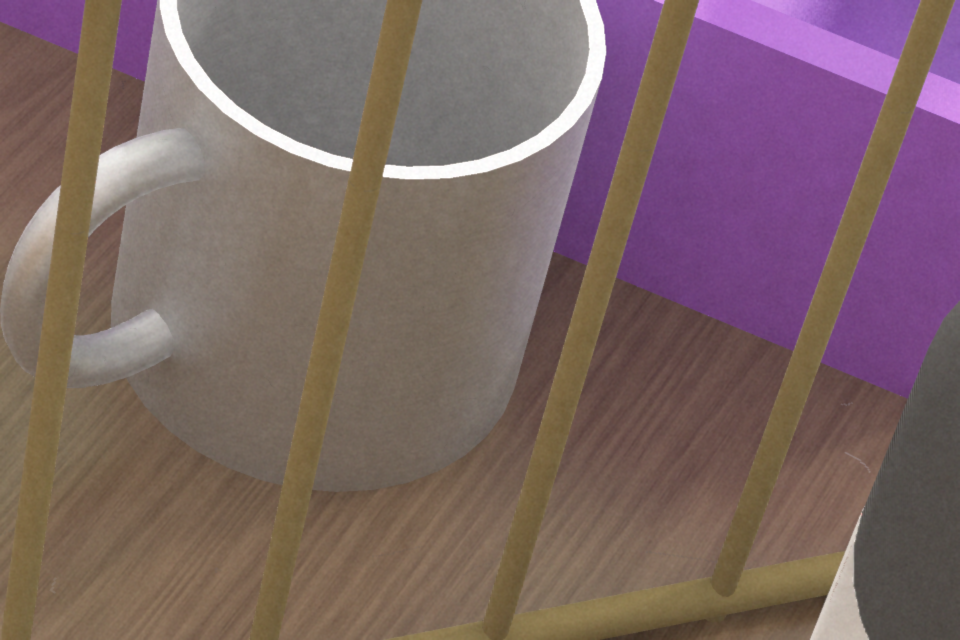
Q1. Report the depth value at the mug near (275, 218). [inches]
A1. 25.8in

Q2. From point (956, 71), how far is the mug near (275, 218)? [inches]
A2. 8.6in

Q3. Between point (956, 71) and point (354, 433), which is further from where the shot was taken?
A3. point (956, 71)

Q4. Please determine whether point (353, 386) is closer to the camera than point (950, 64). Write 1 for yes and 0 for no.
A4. 1

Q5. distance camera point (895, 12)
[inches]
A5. 32.5in

